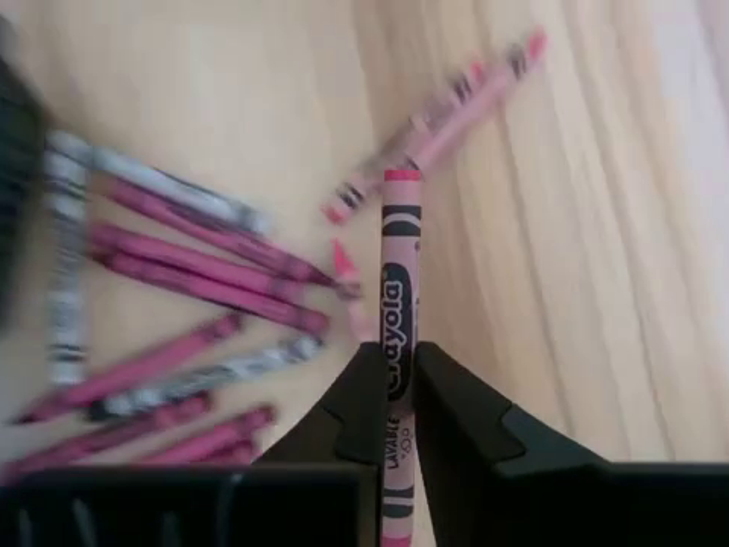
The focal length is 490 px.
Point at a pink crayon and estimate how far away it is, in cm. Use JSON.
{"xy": [301, 318], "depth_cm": 18.2}
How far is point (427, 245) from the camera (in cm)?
19.2
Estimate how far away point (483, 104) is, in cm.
19.4
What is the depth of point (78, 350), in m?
0.180
